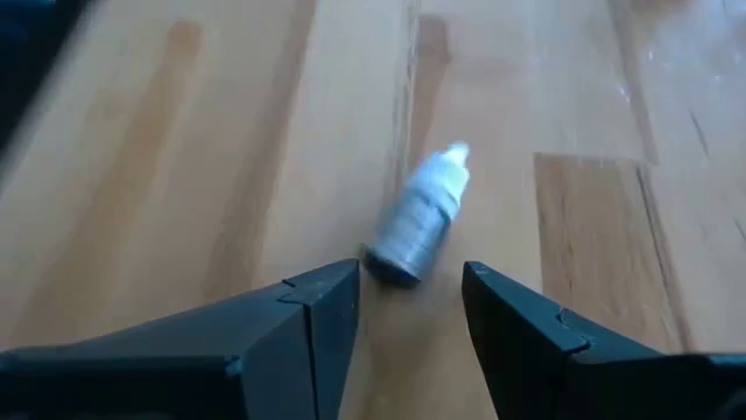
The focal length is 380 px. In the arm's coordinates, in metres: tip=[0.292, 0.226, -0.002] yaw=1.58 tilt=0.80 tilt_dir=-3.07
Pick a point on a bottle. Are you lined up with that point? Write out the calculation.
Bottle: pixel (421, 218)
Spot straight below the gripper: (416, 274)
Error right in the image ≈ 0.002 m
Error up in the image ≈ 0.015 m
Image right, in the arm's axes = (cos(yaw), sin(yaw)) = (cos(1.58), sin(1.58)) = (-0.009, 1.000)
Image up, in the arm's axes = (-sin(yaw), cos(yaw)) = (-1.000, -0.009)
Move = error right × image right + error up × image up = 0.002 × (-0.009, 1.000) + 0.015 × (-1.000, -0.009) = (-0.015, 0.002) m
Goal = tip + move = (0.292, 0.226) + (-0.015, 0.002) = (0.277, 0.228) m
Distance to move = √((-0.015)² + 0.002²) = 0.015 m
Lined up (within 0.02 m)? 0.015 < 0.02, so yes
